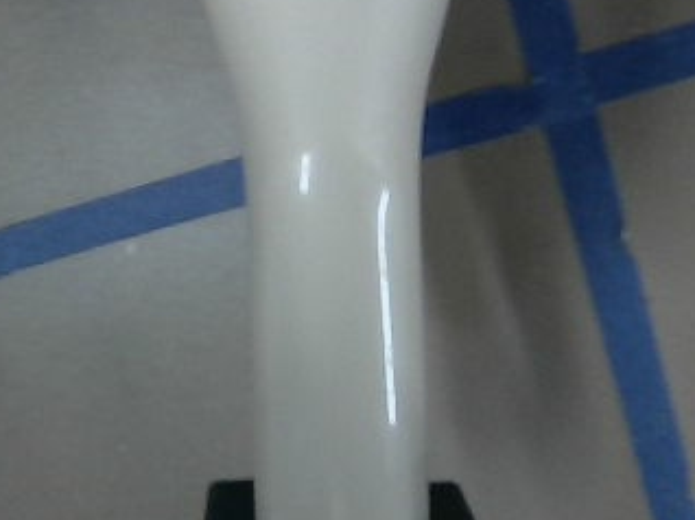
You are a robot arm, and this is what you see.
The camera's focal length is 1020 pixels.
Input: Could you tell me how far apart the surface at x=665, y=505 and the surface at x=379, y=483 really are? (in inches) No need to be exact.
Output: They're about 4 in apart.
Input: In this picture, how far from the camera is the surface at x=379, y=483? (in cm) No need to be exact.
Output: I'd estimate 14 cm.
